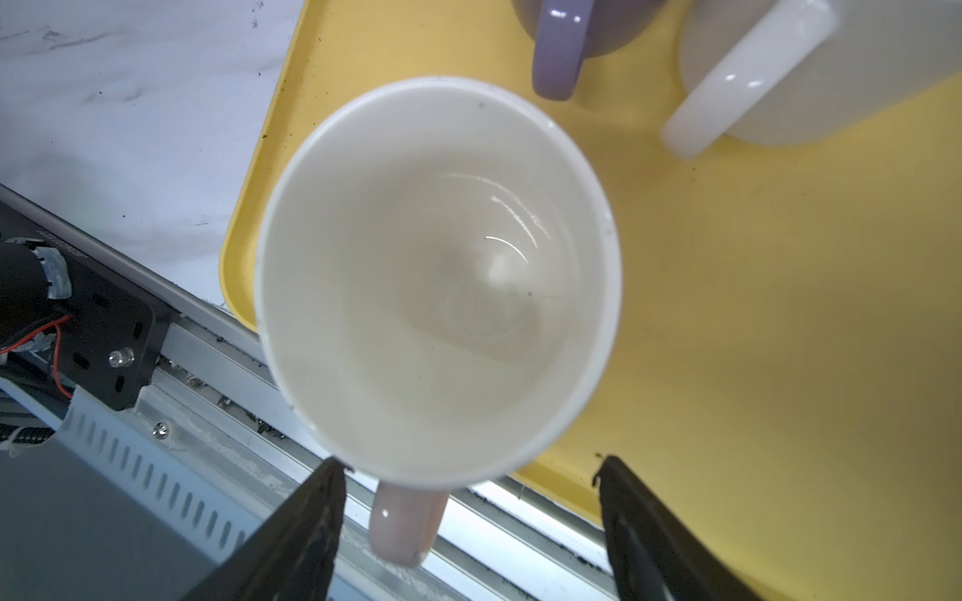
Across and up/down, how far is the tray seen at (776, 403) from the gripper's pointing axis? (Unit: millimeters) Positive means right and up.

135, -21

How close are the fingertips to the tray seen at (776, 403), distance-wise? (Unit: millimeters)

144

